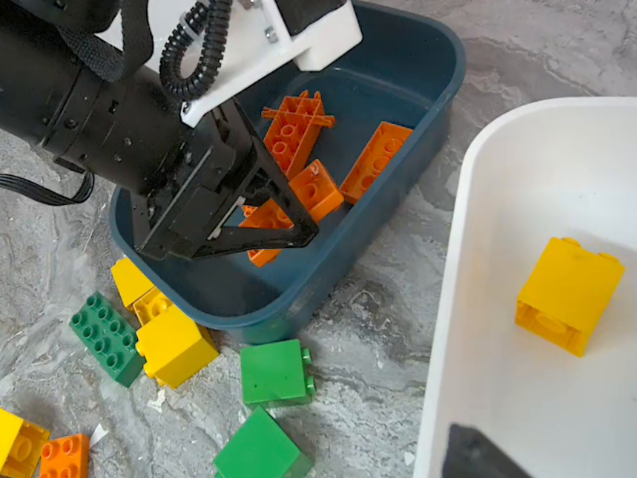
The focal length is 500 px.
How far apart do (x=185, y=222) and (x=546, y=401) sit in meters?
0.200

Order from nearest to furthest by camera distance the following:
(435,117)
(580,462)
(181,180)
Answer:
(181,180) < (580,462) < (435,117)

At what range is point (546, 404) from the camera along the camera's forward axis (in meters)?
0.295

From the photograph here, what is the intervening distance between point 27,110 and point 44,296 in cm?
25.5

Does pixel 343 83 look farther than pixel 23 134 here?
Yes

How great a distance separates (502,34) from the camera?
1.375 feet

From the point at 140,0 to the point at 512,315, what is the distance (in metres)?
0.253

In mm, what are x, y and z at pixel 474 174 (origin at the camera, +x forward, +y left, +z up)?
(291, -78, 34)

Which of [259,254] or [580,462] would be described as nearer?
[580,462]

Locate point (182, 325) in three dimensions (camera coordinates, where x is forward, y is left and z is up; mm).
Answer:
(319, 90, -52)

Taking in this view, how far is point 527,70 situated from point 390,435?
0.260 m

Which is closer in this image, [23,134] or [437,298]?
[23,134]

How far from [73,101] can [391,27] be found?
251 mm

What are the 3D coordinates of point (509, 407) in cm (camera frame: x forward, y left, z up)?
(29.6, -9.1, -7.8)

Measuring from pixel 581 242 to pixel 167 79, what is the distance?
0.819ft

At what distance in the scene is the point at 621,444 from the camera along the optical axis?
28.4 cm

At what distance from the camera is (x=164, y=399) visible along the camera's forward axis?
13.08 inches

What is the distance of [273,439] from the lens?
0.280 metres

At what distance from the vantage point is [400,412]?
12.11 inches

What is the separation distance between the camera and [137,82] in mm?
207

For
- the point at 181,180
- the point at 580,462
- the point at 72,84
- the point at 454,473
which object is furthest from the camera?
the point at 580,462

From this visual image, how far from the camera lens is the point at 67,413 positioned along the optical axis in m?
0.341

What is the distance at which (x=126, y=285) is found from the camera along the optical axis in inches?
14.22
